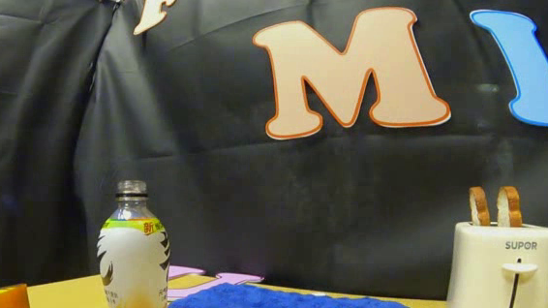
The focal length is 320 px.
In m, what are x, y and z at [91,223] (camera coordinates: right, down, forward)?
(-0.680, 0.261, 0.974)

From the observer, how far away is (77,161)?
3.401 feet

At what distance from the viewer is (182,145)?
35.62 inches

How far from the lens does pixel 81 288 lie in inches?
22.26

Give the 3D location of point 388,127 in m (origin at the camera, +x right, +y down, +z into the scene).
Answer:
(0.236, -0.073, 0.611)

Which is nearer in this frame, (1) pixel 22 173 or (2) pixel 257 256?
(2) pixel 257 256

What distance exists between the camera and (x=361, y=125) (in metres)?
0.640

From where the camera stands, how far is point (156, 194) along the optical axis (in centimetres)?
92.4

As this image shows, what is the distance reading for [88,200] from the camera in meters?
0.997

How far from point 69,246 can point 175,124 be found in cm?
66.4

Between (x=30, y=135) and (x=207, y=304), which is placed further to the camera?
(x=30, y=135)

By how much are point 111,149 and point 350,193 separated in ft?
2.891

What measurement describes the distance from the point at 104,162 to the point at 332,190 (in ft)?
2.779

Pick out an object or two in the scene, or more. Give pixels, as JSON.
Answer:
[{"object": "water bottle", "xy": [137, 292]}]

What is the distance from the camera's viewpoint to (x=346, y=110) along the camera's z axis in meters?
0.653

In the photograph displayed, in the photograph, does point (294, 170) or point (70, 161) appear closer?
point (294, 170)

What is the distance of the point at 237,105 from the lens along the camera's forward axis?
0.816 m

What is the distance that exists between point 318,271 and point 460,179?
1.281 ft
